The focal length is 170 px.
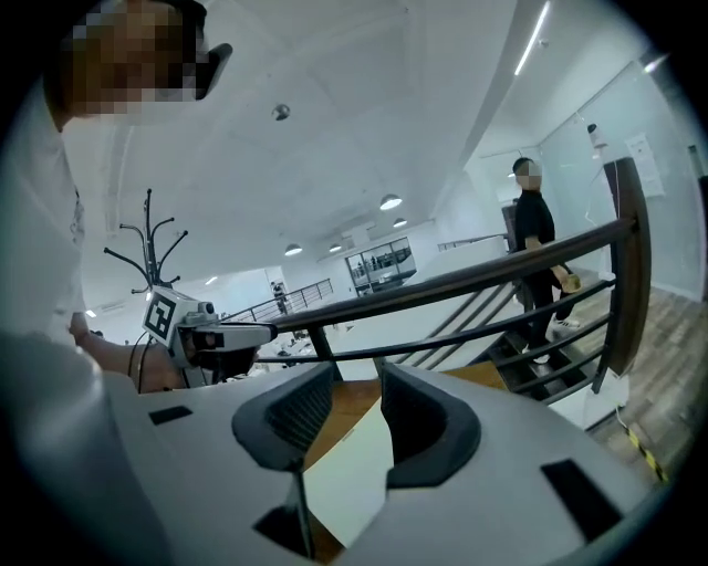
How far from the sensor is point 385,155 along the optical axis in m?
3.40

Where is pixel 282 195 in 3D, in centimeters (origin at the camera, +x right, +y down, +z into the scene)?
(-187.3, -216.2, 378.0)

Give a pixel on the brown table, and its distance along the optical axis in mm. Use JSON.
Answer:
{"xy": [343, 408], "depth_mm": 487}

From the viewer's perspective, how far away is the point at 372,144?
115.60 inches

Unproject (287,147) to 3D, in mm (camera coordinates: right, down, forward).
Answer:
(-1228, -2349, 2378)

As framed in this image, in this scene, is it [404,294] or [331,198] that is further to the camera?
[331,198]

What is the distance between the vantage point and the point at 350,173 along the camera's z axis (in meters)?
3.80

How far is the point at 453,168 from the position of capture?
219.6cm

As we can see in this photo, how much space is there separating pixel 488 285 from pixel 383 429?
1.625ft

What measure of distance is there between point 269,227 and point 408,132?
4.72m

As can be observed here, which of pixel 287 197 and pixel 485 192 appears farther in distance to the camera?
pixel 287 197

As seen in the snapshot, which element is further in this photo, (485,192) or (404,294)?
(485,192)

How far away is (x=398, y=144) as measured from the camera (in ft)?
10.05

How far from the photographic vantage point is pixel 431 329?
1.91 m

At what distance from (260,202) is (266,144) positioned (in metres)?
1.88

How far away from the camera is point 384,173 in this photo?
13.617 ft

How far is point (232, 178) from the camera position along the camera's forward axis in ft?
8.22

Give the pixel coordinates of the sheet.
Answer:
(347,488)

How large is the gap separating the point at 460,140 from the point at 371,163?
8.332 feet
